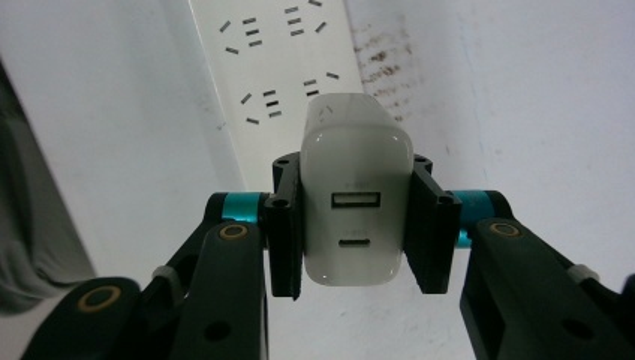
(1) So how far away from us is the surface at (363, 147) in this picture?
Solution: 89 millimetres.
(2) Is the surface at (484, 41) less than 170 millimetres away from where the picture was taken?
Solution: No.
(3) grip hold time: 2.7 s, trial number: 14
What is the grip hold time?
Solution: 2.7 s
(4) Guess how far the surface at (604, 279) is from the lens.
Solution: 271 millimetres from the camera.
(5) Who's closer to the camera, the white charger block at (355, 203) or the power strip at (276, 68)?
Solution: The white charger block.
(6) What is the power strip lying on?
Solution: A white surface
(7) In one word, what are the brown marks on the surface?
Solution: Smudges
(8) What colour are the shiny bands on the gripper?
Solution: Teal blue
